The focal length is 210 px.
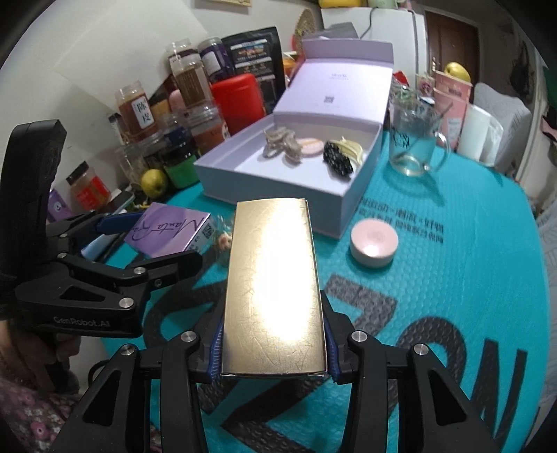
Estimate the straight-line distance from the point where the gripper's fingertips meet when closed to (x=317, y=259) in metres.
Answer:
0.096

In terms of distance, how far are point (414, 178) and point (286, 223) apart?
0.904 ft

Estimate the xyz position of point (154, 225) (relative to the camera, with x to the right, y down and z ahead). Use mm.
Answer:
(-101, -11, 161)

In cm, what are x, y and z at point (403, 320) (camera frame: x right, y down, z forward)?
(11.4, 7.2, 15.4)

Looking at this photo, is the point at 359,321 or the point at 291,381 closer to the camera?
the point at 291,381

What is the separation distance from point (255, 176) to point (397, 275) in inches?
7.18

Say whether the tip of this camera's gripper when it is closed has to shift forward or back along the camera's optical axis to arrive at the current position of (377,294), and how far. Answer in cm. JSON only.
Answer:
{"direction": "forward", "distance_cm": 4.7}

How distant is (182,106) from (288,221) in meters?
0.408

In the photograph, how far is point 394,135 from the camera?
0.258 meters

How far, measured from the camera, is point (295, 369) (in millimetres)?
77

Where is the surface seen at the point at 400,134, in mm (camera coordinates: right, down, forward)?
(182, -148, 243)

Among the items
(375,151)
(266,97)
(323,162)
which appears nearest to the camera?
(375,151)

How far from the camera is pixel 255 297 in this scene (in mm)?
99

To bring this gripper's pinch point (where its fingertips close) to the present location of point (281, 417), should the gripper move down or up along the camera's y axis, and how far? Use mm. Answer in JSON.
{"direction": "down", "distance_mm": 100}

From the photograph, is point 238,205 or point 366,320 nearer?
point 238,205

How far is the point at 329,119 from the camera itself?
0.338 m

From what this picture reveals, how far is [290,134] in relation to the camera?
0.342 m

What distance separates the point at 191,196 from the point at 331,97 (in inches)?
12.59

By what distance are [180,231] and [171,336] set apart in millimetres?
112

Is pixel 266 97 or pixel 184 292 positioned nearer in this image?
pixel 184 292

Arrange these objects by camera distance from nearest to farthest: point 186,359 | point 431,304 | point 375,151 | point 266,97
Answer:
point 186,359
point 431,304
point 375,151
point 266,97

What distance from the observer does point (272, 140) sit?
1.114ft

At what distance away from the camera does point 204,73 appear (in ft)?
0.964

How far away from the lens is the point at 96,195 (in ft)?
1.031

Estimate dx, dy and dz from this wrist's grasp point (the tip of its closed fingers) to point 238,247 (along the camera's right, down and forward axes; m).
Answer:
(-0.021, -0.031, -0.013)

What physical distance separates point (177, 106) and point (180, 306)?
15.86 inches

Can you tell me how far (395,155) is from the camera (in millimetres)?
277
